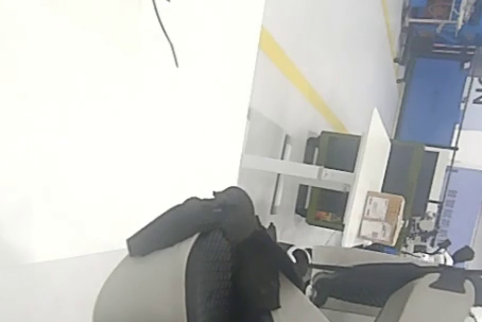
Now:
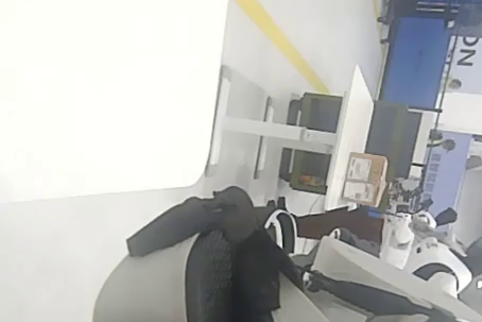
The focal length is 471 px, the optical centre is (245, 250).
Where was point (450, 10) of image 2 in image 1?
[466, 52]
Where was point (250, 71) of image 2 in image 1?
[269, 111]
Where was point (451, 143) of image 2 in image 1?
[467, 180]
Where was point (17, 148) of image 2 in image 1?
[57, 209]
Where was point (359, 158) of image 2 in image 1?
[376, 197]
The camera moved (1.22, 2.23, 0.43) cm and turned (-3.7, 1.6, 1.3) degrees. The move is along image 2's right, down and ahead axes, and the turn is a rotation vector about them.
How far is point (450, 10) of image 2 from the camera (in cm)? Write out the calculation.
Match in image 1: (466, 52)
Lens distortion: small
Corrected for the turn = (466, 52) rotated by (3.7, -1.6, -1.3) degrees = (452, 13)
Disparity in y = 13 − 10 = 3 px, too small to triangulate
Estimated depth ≈ 527.7 cm
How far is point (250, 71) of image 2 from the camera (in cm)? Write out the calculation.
Match in image 1: (269, 111)
Lens distortion: small
Corrected for the turn = (269, 111) rotated by (3.7, -1.6, -1.3) degrees = (253, 77)
Disparity in y = 77 − 71 = 6 px, too small to triangulate
Estimated depth ≈ 245.2 cm
